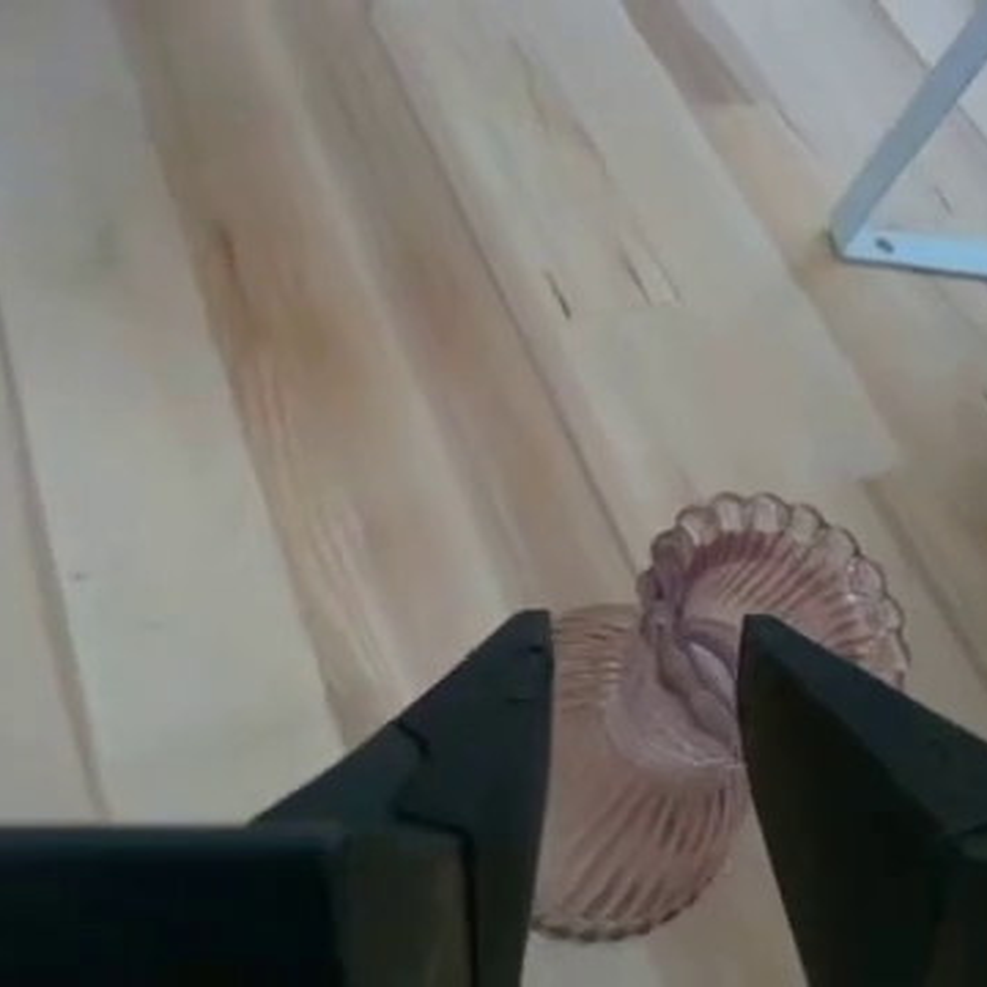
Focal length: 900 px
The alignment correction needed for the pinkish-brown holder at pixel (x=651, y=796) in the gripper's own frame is 0.4 cm right and 4.4 cm down.
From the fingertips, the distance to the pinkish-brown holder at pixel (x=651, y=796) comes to 5.3 cm.
